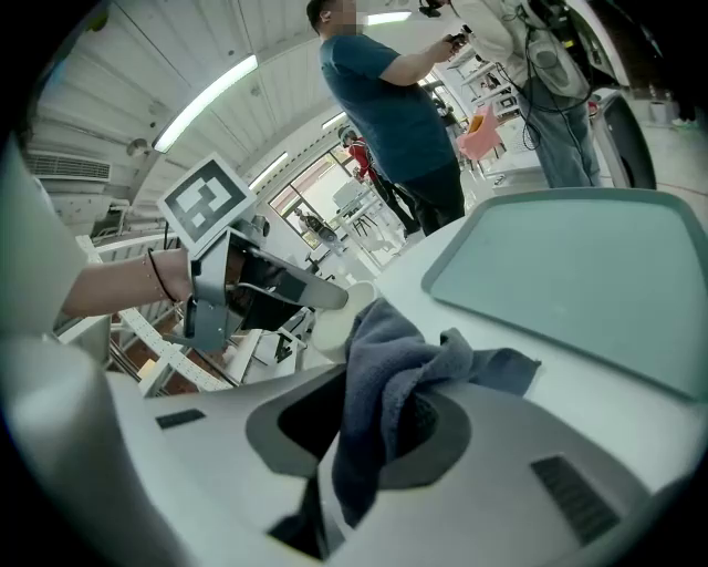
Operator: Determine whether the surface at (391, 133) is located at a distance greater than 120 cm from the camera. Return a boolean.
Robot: false
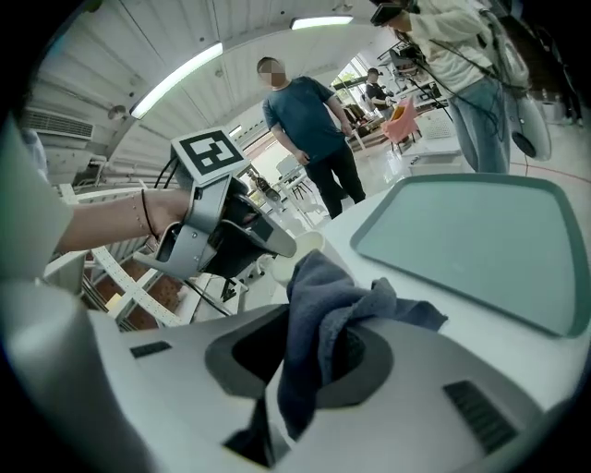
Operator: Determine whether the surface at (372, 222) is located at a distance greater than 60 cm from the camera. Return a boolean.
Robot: false
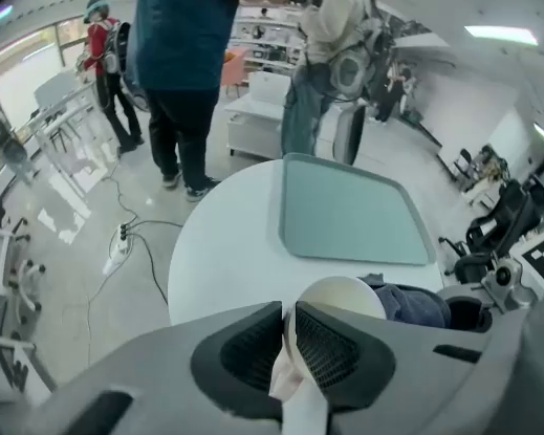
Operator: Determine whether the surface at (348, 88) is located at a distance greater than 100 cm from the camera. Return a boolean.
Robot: false
